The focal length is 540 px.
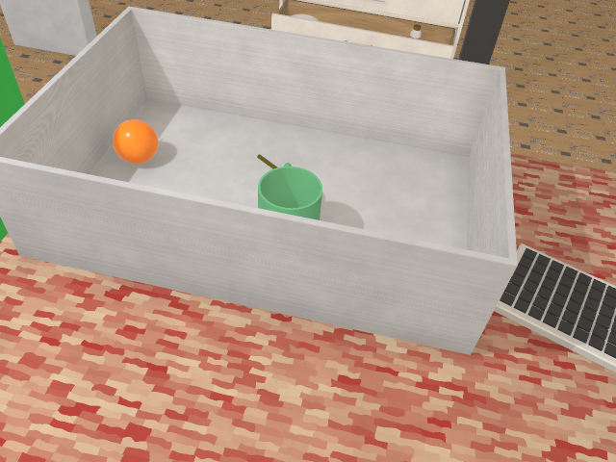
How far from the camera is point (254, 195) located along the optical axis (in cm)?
83.2

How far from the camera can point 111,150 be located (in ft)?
2.907

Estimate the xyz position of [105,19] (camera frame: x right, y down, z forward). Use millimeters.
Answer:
(-967, -1008, 2594)

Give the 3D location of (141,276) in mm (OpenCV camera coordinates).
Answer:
(-215, 59, 700)

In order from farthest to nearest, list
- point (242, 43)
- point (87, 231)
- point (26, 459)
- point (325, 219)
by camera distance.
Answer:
point (242, 43)
point (325, 219)
point (87, 231)
point (26, 459)

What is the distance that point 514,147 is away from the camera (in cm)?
208.2

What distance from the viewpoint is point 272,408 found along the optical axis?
1.974 ft

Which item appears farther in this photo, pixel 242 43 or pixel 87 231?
pixel 242 43

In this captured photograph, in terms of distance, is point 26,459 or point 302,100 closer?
point 26,459

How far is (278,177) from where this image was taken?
75.7 centimetres

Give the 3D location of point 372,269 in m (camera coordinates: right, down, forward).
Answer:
(0.070, 0.043, 0.593)

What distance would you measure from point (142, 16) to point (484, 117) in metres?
0.570

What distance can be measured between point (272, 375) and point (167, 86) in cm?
57.8

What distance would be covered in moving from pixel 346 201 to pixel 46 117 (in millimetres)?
433

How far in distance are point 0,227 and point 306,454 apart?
2.957 feet

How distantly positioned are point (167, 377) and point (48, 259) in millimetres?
246

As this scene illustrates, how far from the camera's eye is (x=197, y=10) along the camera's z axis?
107.10 inches

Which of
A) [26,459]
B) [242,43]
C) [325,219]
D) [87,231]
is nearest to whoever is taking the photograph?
[26,459]

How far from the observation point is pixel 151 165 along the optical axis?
86.7 cm

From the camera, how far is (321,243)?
0.581 m

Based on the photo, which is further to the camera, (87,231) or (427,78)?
(427,78)

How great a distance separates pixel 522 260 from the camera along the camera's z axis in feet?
2.473

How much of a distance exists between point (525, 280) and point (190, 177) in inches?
20.26
